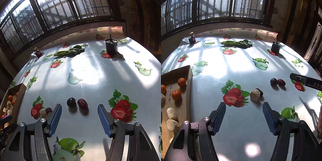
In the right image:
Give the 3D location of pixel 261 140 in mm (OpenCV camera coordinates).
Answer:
(43, 133, 126)

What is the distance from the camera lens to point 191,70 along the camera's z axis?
23.0cm

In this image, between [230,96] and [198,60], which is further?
[198,60]

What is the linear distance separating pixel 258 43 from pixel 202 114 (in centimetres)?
54.2

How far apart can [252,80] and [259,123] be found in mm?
132

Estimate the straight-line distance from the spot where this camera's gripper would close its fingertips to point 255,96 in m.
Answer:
0.063

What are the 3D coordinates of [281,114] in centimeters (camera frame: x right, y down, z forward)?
(10.7, 9.2, 17.1)

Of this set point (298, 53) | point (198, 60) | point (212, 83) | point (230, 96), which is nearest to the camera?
point (230, 96)

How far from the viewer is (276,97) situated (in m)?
0.209

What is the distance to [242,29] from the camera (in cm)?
53.4

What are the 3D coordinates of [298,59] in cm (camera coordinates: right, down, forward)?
(36.2, -14.0, 37.5)

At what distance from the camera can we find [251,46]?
438 mm

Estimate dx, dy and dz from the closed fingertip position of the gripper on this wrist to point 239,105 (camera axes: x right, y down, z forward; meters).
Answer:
(-0.009, 0.023, 0.056)

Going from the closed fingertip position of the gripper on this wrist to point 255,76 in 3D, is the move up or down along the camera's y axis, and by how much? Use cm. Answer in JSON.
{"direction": "up", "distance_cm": 5.2}

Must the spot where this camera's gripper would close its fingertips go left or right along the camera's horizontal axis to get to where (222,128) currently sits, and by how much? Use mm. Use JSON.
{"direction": "left", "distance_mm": 47}

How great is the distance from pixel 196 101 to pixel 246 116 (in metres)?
0.138

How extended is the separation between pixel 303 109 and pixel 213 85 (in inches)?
12.11

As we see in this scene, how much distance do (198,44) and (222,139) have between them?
0.565 meters

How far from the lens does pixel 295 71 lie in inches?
12.52

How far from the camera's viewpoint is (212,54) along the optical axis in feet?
1.114

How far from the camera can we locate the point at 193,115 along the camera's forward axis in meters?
0.149

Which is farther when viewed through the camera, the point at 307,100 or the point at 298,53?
the point at 298,53

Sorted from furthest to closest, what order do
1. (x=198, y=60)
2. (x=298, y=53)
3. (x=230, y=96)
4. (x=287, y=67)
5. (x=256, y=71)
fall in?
(x=298, y=53)
(x=287, y=67)
(x=198, y=60)
(x=256, y=71)
(x=230, y=96)

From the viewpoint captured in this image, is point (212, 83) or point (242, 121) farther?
point (212, 83)

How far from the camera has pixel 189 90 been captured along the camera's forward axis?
0.600 feet

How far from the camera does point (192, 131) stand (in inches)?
2.26

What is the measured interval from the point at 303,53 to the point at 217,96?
108.84 inches
